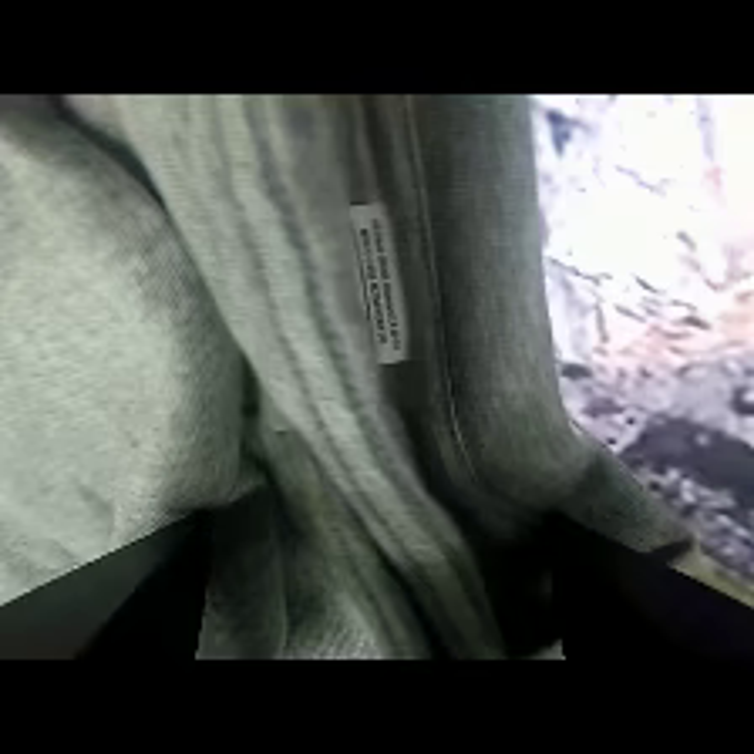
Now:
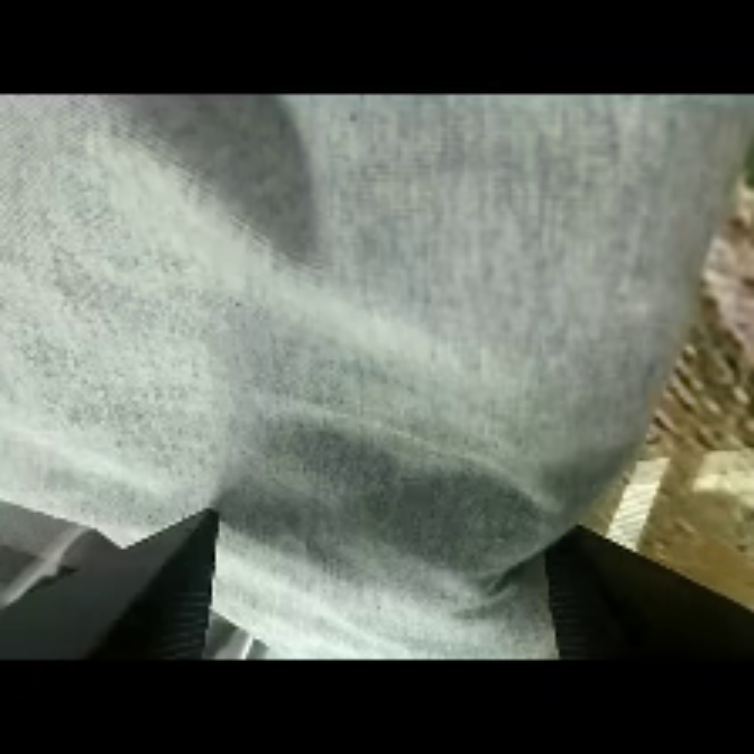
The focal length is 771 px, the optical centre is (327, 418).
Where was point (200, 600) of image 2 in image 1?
on the gripper
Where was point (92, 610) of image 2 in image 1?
on the gripper
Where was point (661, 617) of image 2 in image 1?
on the gripper
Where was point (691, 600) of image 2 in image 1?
on the gripper
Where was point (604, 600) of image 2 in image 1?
on the gripper
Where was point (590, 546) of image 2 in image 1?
on the gripper
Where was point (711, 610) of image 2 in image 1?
on the gripper
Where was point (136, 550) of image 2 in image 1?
on the gripper
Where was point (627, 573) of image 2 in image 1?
on the gripper
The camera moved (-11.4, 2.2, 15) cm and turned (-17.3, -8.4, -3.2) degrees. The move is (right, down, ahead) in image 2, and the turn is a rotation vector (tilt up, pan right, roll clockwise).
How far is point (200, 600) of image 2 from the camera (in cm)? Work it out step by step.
Match in image 1: it moves with the camera, so can't triangulate
Depth by eye ~ 16.0 cm
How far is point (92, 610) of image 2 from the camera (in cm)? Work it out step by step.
Match in image 1: it moves with the camera, so can't triangulate
Depth by eye ~ 11.6 cm
